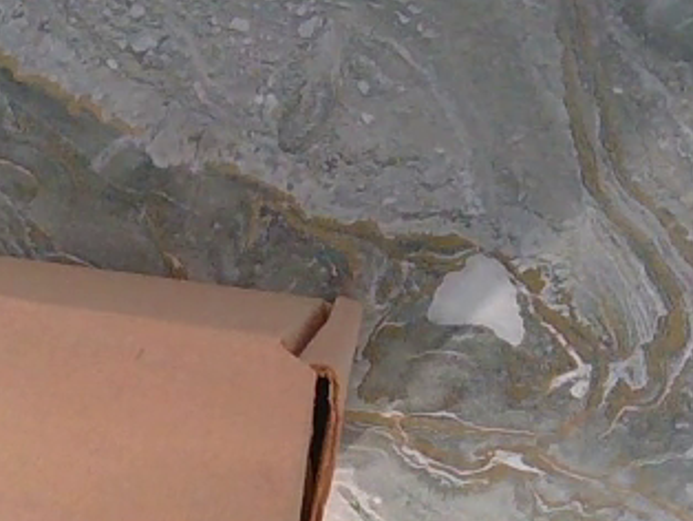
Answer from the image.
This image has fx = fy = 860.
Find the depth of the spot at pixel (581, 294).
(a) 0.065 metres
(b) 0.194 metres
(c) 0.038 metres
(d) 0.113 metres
(b)
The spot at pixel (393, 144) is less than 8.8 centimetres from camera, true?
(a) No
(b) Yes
(a)
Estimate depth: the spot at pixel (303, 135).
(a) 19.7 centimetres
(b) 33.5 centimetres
(a)
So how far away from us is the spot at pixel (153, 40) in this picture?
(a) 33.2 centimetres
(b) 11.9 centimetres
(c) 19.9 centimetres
(c)
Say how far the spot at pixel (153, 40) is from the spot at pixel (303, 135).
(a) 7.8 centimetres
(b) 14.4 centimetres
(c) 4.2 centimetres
(c)
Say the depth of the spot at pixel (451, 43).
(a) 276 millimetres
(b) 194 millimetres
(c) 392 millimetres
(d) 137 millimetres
(b)
